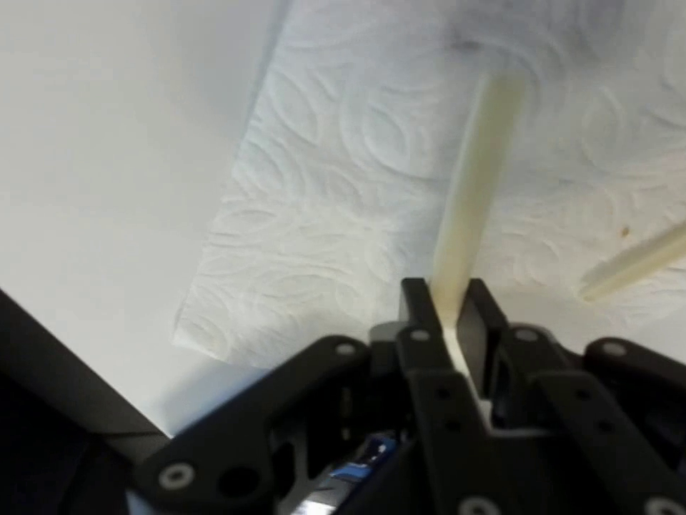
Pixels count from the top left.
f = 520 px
1. What depth would a depth sensor at the camera report for the spot at (5, 196), in millimetres? Return JSON.
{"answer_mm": 170}
2. Looking at this photo, what's the depth of the spot at (459, 62), in millimetres? Return JSON.
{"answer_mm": 123}
3. Check which of the spot at (116, 186) and the spot at (156, 305) is farther from the camera. Return JSON.
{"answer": "spot at (156, 305)"}
4. does the camera sit more than 70 mm from the spot at (128, 130)
Return JSON.
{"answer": true}
5. Is it the spot at (3, 370) or the spot at (186, 84) that's closer to the camera? Return JSON.
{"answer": "spot at (186, 84)"}
6. The spot at (3, 370) and the spot at (116, 186): distance, in millimetres? Return JSON.
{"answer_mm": 802}
